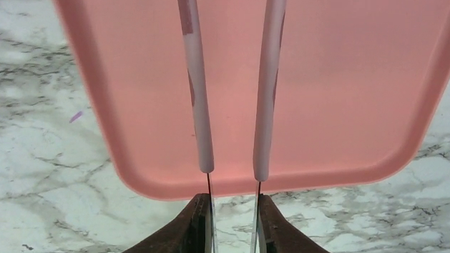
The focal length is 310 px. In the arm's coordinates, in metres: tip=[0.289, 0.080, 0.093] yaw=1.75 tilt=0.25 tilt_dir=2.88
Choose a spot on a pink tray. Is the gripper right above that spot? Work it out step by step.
Pink tray: at (374, 39)
Going straight down, the gripper lands at: (226, 120)
Error right in the image: about 0.091 m
Error up in the image: about 0.051 m
Image right, in the arm's axes = (cos(yaw), sin(yaw)) = (cos(1.75), sin(1.75)) = (-0.178, 0.984)
Image up, in the arm's axes = (-sin(yaw), cos(yaw)) = (-0.984, -0.178)
Move = error right * image right + error up * image up = 0.091 * (-0.178, 0.984) + 0.051 * (-0.984, -0.178) = (-0.066, 0.080) m
Goal = tip + move = (0.289, 0.080) + (-0.066, 0.080) = (0.223, 0.160) m
Distance to move = sqrt((-0.066)^2 + 0.080^2) = 0.104 m
Lined up (within 0.02 m)? 0.104 >= 0.02, so no
